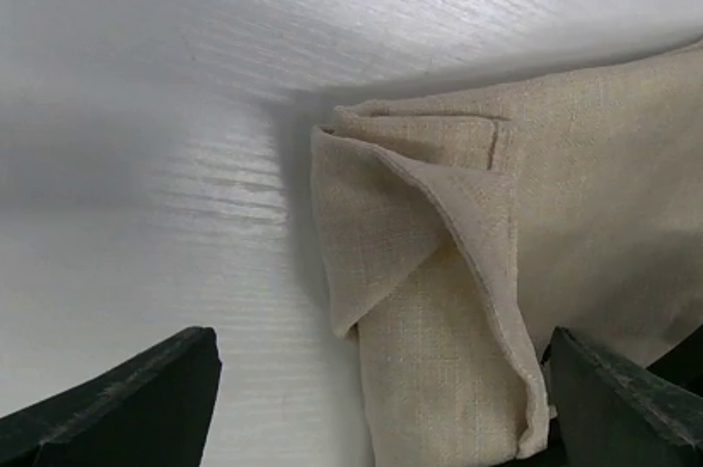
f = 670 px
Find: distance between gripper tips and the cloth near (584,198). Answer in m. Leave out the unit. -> 0.121
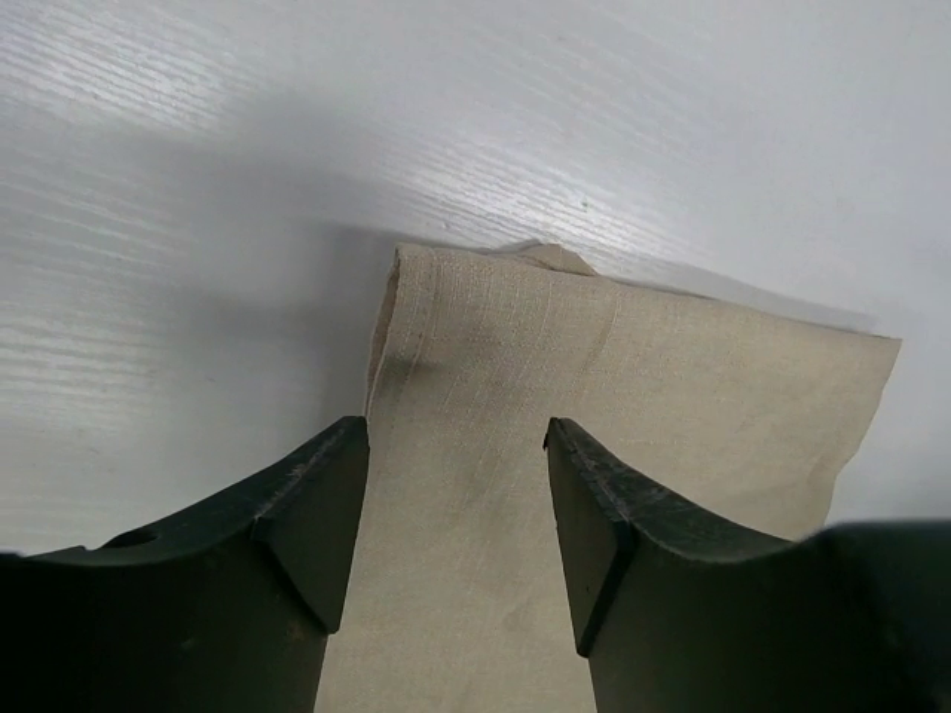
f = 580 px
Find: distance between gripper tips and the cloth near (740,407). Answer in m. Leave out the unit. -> 0.140
